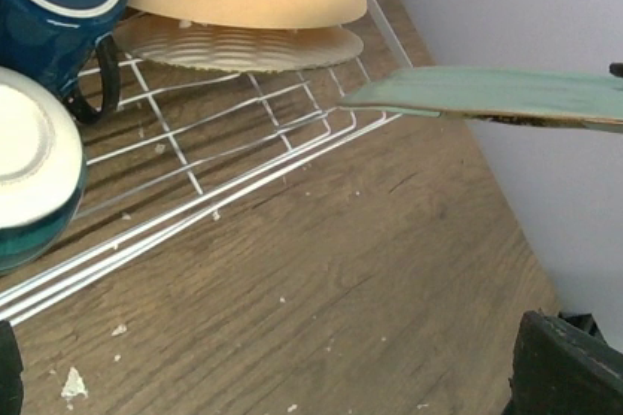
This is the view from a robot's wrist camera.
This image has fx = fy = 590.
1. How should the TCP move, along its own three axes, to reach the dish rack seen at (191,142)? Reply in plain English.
Using the gripper's own axes, the move from the fingertips to the dish rack seen at (191,142) is 57 millimetres left, 124 millimetres down and 347 millimetres forward.
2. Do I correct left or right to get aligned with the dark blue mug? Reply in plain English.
From the hand's current position, the dark blue mug is to the left.
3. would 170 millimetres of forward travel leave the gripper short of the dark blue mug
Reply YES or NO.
YES
